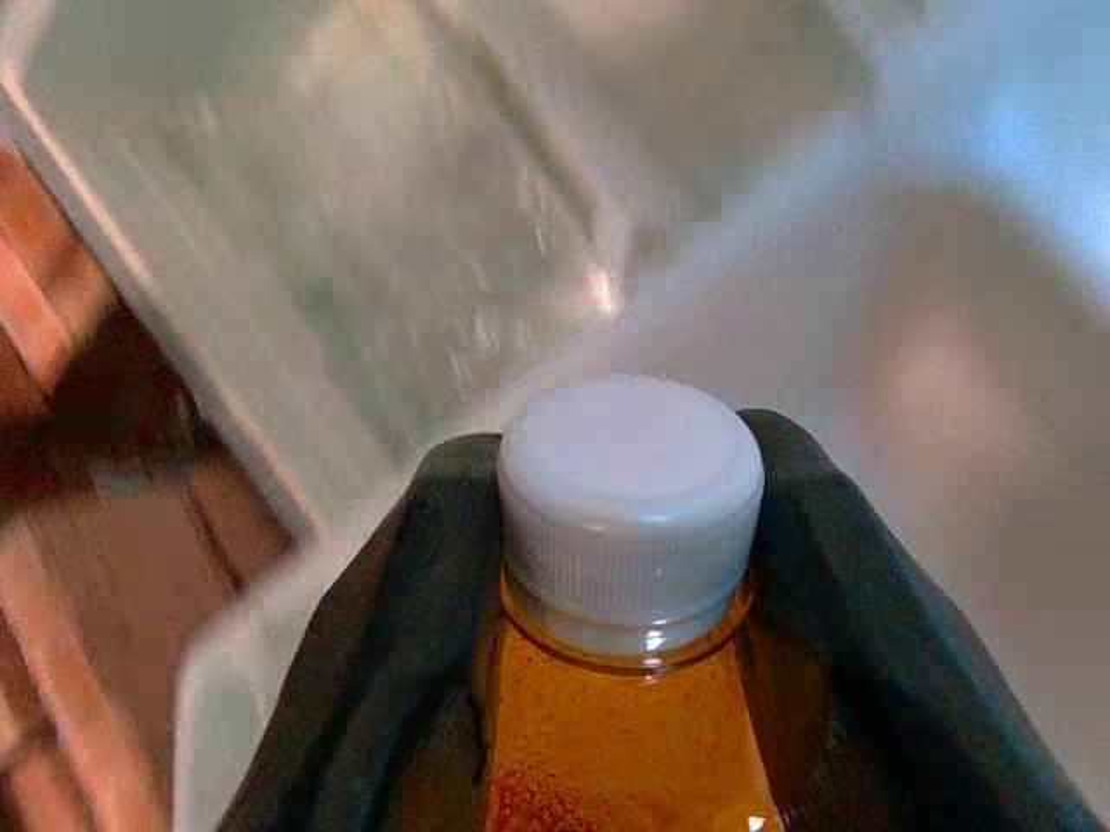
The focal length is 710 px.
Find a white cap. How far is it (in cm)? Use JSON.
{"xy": [630, 475], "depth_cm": 6.8}
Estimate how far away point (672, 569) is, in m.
0.065
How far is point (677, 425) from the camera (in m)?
0.076
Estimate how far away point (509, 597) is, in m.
0.074
